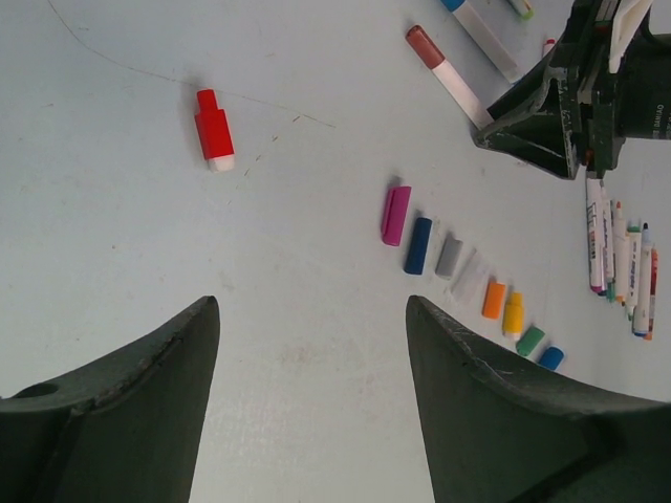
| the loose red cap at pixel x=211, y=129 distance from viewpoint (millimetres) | 224 |
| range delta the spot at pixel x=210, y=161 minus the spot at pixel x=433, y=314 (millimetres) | 111 |
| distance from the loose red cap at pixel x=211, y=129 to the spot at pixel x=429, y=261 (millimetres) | 189 |
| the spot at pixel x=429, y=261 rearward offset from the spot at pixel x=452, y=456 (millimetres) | 240 |
